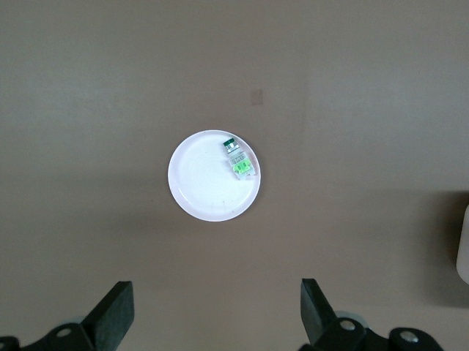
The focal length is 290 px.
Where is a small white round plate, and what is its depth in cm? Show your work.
Location: (206, 186)
Opposite edges: (168, 175), (260, 175)
Size in pixels = 260 − 168 = 92 px
Actual size ≈ 18.6 cm
Depth = focal length × actual size ÷ size in pixels = 290 × 18.6 ÷ 92 = 58.6 cm
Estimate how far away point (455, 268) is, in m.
0.601
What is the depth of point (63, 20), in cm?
54.2
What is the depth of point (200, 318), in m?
0.635
